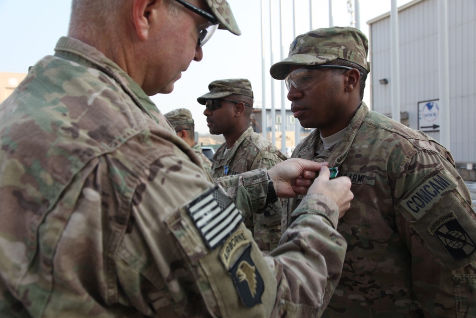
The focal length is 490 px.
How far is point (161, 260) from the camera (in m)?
0.607
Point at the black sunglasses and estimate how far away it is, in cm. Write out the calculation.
Location: (218, 103)
Opposite edges: (205, 104), (250, 105)
Span in pixels = √((250 - 205)² + (105 - 104)²) = 45 px
Physical span ≈ 15.7 cm
Distance from the camera = focal length · physical span / span in pixels = 490 · 15.7 / 45 = 171.0 cm
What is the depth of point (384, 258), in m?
0.908
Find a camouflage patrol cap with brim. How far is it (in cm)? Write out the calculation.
Location: (324, 49)
Opposite edges: (269, 69), (367, 40)
Span in pixels = √((367 - 269)² + (69 - 40)²) = 102 px
Physical span ≈ 21.0 cm
Distance from the camera = focal length · physical span / span in pixels = 490 · 21.0 / 102 = 100.9 cm
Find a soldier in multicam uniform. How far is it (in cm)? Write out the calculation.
Location: (242, 150)
Opposite edges: (220, 80), (272, 249)
Span in pixels = √((272 - 220)² + (249 - 80)²) = 177 px
Physical span ≈ 59.8 cm
Distance from the camera = focal length · physical span / span in pixels = 490 · 59.8 / 177 = 165.5 cm
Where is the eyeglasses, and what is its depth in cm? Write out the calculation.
Location: (309, 76)
Opposite edges: (285, 81), (361, 72)
Span in pixels = √((361 - 285)² + (81 - 72)²) = 77 px
Physical span ≈ 15.9 cm
Distance from the camera = focal length · physical span / span in pixels = 490 · 15.9 / 77 = 101.2 cm
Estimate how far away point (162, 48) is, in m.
0.697
